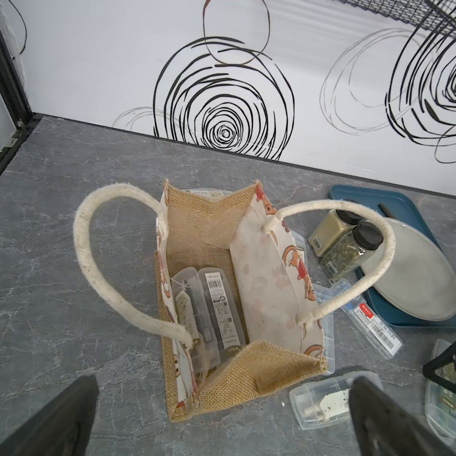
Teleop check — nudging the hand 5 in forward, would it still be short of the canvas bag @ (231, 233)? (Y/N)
Y
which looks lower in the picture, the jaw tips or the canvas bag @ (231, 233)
the jaw tips
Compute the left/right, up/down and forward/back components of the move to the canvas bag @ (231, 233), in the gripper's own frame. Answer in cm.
1.3 right / 8.4 down / 28.9 forward
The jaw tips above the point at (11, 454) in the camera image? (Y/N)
Y
